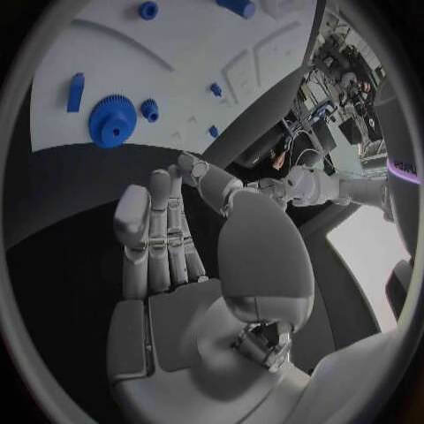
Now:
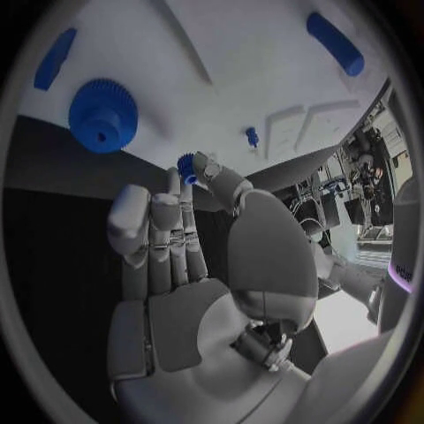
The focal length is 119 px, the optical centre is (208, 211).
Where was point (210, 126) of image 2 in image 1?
[183, 97]
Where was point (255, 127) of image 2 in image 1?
[216, 82]
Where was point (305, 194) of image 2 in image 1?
[295, 129]
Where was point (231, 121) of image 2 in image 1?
[196, 86]
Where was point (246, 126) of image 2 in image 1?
[209, 84]
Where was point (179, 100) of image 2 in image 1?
[157, 89]
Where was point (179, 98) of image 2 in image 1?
[157, 88]
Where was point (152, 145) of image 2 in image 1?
[146, 129]
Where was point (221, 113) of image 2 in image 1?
[187, 84]
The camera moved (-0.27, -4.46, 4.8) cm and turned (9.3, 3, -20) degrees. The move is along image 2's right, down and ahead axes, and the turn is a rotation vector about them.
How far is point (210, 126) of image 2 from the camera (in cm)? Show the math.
Same point in image 1: (183, 97)
Lens distortion: too large to triangulate
Estimated depth: about 12.3 cm
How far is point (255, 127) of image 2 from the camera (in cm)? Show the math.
Same point in image 1: (216, 82)
Lens distortion: too large to triangulate
Estimated depth: about 13.4 cm
